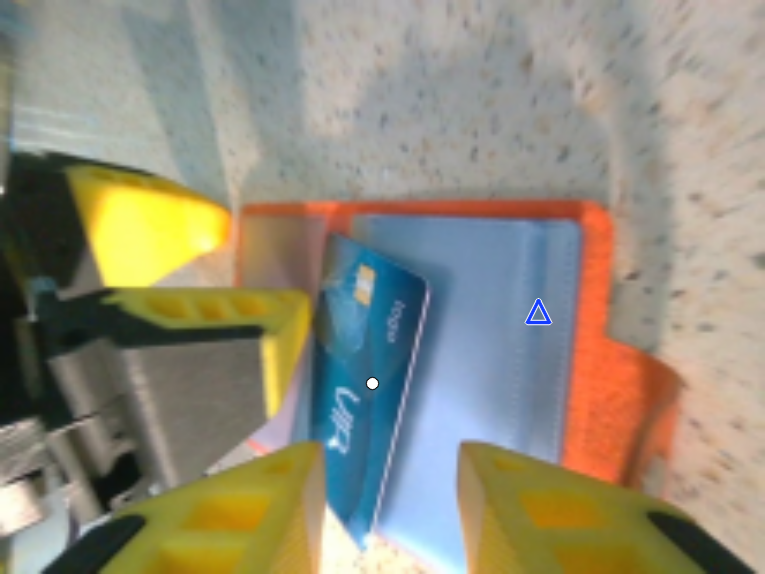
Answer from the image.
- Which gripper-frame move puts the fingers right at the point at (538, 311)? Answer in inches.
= 1.5 to the right; 0.6 up; 1.4 forward
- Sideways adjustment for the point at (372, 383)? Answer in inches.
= 0.2 to the left
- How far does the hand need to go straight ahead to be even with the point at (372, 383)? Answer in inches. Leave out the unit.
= 1.9
